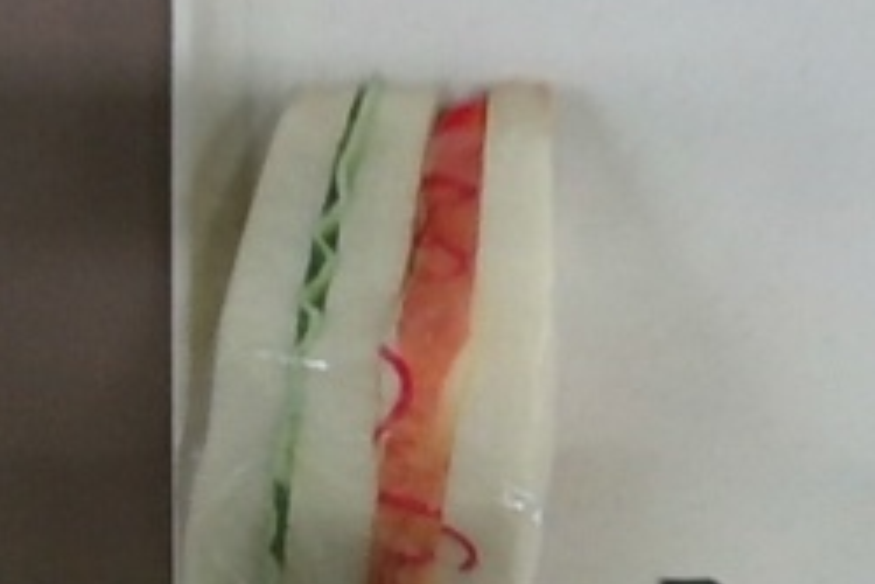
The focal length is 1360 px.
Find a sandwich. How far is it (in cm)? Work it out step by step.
Position in the image: (369, 522)
Opposite edges: (186, 511), (536, 558)
Span in pixels = √((536 − 186)² + (558 − 511)²) = 353 px
Physical span ≈ 5.0 cm
Distance = focal length × physical span / span in pixels = 1360 × 5.0 / 353 = 19.3 cm
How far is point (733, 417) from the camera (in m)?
0.251
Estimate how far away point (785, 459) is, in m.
0.251
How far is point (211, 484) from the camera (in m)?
0.194
